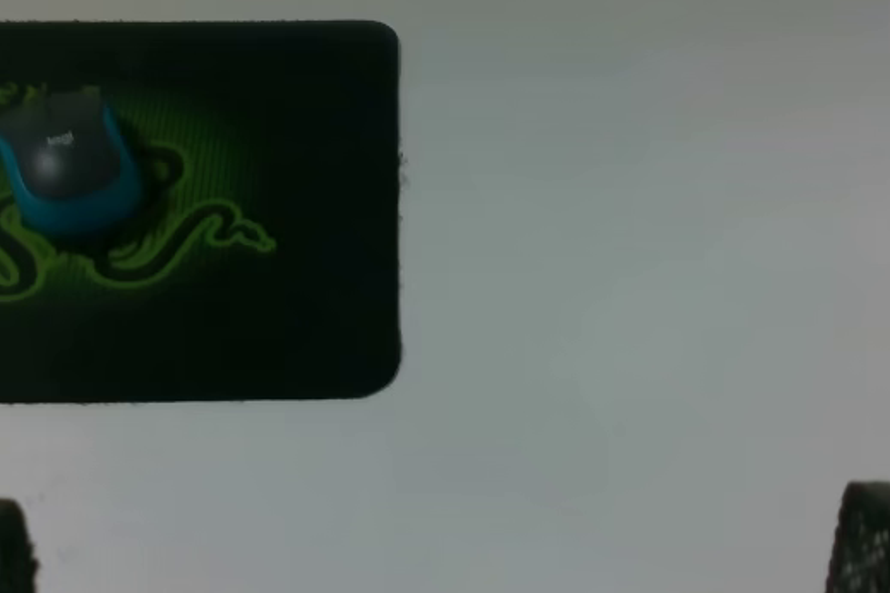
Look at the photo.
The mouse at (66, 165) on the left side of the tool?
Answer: Yes
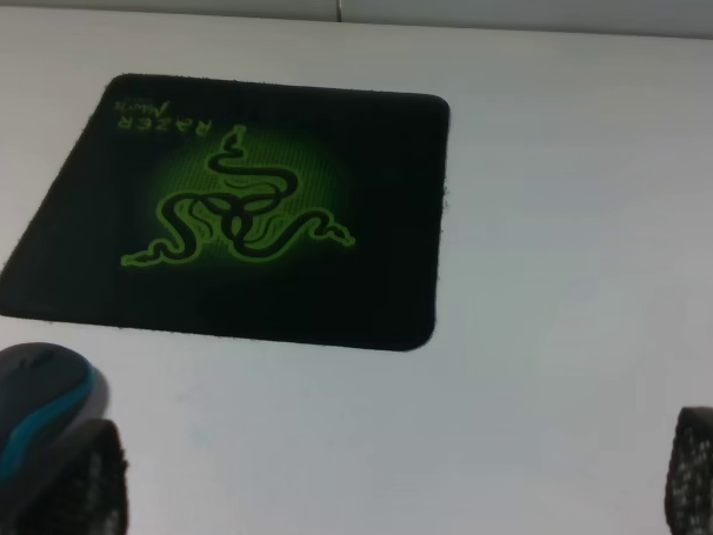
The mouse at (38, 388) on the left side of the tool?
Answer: Yes
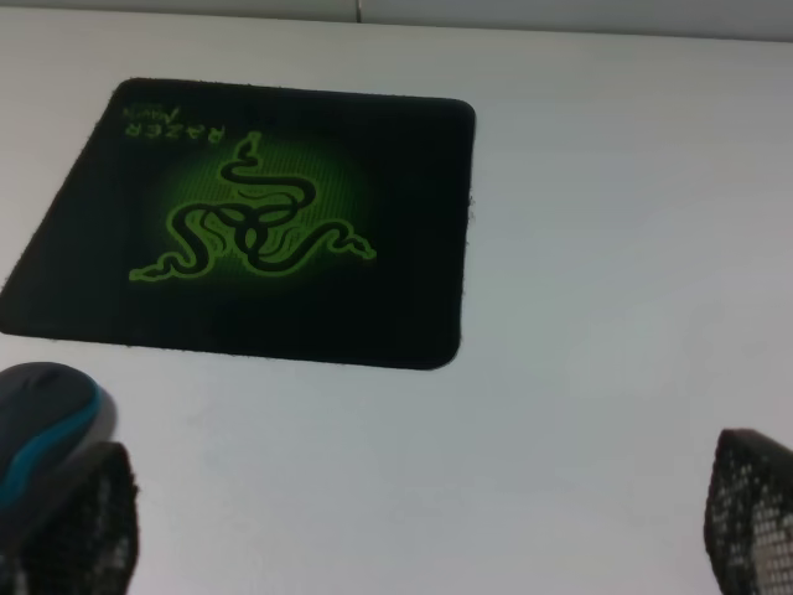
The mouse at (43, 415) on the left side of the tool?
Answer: Yes
